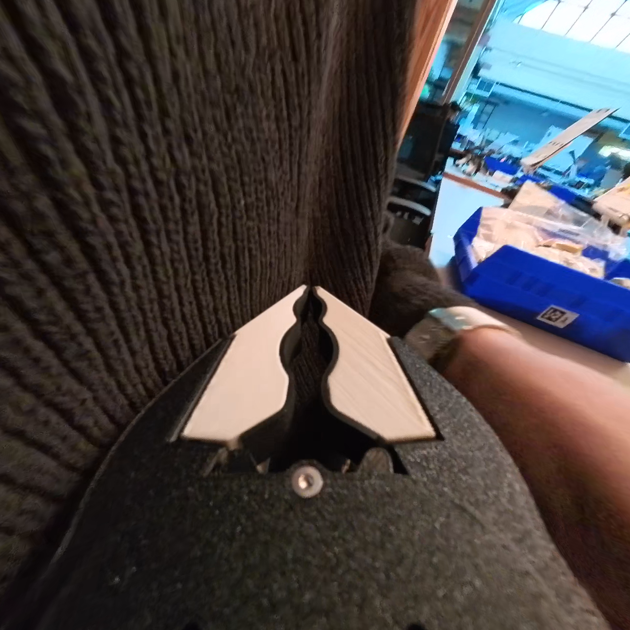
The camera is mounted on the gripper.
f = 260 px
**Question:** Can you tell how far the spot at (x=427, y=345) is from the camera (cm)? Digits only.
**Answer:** 16

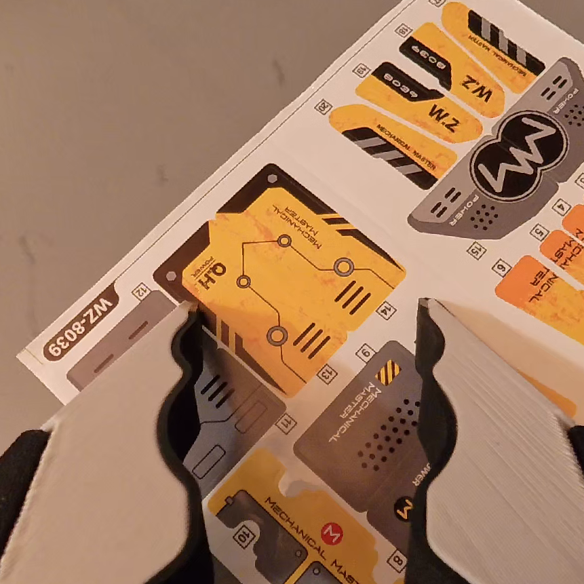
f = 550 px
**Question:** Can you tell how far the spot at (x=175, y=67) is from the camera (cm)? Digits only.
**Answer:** 19

